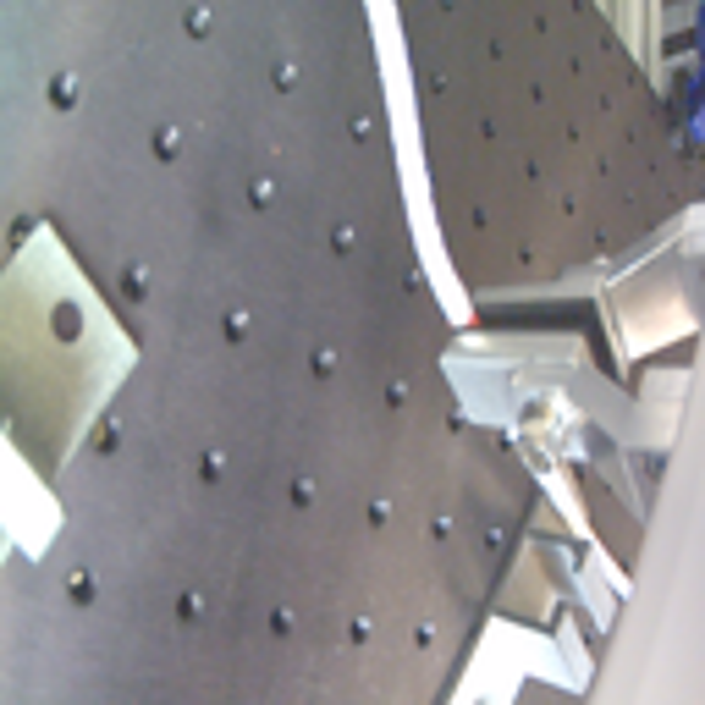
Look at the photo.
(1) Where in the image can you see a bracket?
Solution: (x=63, y=338)
